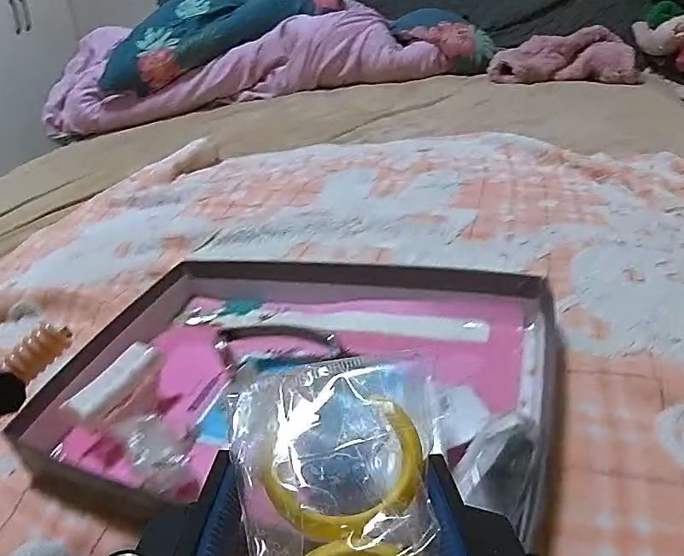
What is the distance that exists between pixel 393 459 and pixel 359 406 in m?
0.02

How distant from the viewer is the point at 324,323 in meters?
0.39

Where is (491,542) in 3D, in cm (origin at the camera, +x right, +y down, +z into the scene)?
(2.7, 4.7, 8.2)

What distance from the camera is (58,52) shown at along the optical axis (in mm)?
2453

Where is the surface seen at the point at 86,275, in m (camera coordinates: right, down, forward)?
(-0.289, -0.009, 0.547)

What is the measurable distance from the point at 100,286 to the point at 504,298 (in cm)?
37.5

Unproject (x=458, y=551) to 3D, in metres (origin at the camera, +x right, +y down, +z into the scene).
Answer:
(0.022, 0.049, 0.084)

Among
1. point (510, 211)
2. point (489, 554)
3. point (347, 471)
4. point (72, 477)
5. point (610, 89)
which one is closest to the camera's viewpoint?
point (489, 554)

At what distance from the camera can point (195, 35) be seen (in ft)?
4.80

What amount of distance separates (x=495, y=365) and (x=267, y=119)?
101.5cm

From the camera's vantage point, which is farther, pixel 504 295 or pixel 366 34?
pixel 366 34

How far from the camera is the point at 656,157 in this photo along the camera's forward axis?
25.46 inches

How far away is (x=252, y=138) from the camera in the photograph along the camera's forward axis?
3.403 feet

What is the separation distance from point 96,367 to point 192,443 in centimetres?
11.1

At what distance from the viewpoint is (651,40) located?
137.6 centimetres

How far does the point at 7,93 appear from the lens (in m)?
2.18

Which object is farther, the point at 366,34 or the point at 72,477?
the point at 366,34

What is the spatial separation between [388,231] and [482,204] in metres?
0.12

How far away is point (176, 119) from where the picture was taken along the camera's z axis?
1494 millimetres

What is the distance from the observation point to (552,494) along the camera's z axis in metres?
0.23

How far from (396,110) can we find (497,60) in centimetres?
47.1

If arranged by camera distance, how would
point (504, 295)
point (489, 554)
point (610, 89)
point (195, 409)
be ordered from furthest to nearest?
point (610, 89)
point (504, 295)
point (195, 409)
point (489, 554)

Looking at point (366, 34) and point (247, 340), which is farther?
point (366, 34)
